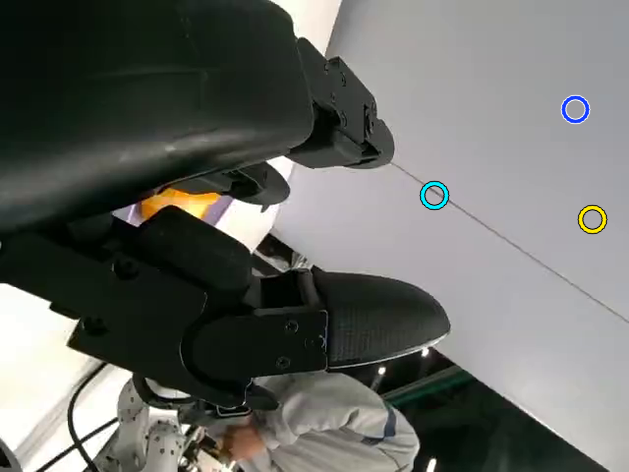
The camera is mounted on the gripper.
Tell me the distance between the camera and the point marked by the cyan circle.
0.528 metres

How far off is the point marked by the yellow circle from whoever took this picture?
0.448 metres

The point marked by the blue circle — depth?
0.397 metres

